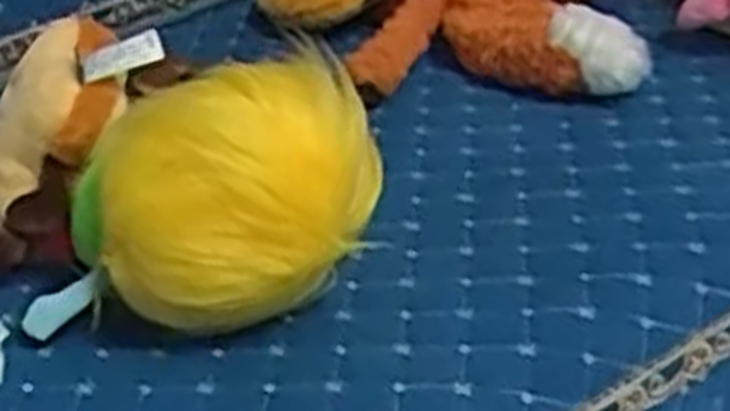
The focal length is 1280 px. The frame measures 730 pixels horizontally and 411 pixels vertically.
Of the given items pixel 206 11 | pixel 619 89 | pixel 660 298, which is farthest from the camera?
pixel 206 11

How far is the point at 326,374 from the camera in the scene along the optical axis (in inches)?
26.69

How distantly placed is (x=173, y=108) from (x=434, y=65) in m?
0.34

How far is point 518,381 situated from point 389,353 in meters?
0.07

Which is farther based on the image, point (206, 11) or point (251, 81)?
point (206, 11)

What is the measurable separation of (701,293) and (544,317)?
9.4cm

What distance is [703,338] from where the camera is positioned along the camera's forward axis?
71.7cm

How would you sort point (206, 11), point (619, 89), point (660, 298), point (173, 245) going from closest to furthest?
point (173, 245)
point (660, 298)
point (619, 89)
point (206, 11)

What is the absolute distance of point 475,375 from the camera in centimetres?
67.2

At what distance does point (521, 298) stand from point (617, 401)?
0.254 feet

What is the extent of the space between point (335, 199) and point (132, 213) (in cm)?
10.7

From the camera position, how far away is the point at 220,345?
702mm

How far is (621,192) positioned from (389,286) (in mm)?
170

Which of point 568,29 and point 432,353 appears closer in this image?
point 432,353

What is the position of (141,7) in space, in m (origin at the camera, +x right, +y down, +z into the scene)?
(-0.182, -0.161, 1.025)

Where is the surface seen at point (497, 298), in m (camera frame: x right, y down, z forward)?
(0.074, 0.052, 0.723)

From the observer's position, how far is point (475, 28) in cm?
93.3

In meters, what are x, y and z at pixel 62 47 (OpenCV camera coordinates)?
(-0.184, -0.096, 0.767)

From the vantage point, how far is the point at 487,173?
0.84 m

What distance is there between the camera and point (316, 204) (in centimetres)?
66.7

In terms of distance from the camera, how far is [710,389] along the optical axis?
0.72 metres

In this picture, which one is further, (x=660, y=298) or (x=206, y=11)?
(x=206, y=11)

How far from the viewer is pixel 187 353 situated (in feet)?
2.29
